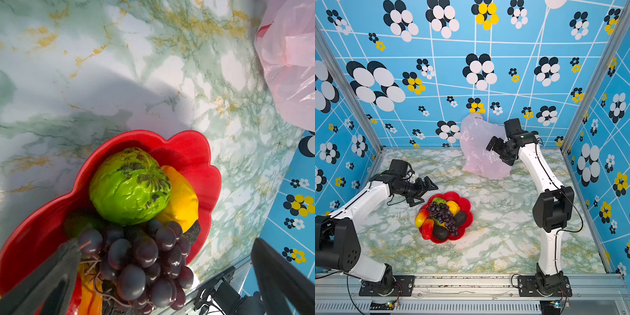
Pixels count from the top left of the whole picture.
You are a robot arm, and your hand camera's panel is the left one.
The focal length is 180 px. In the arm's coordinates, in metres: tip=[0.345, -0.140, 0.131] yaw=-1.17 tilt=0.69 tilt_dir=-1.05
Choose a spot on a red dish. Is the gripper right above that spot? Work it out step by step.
Red dish: at (191, 148)
Where the gripper would land: (115, 194)
Error right in the image ~ 0.109 m
Error up in the image ~ -0.002 m
Image right, in the arm's axes = (cos(yaw), sin(yaw)) = (cos(-1.17), sin(-1.17)) = (0.390, -0.921)
Image up, in the arm's axes = (-sin(yaw), cos(yaw)) = (0.921, 0.390)
Move = error right * image right + error up * image up = 0.109 * (0.390, -0.921) + (-0.002) * (0.921, 0.390) = (0.041, -0.101) m
Goal = tip + move = (0.345, -0.140) + (0.041, -0.101) = (0.386, -0.241) m
Length of the move = sqrt(0.041**2 + (-0.101)**2) = 0.109 m
Lined up (within 0.02 m)? 0.109 >= 0.02, so no
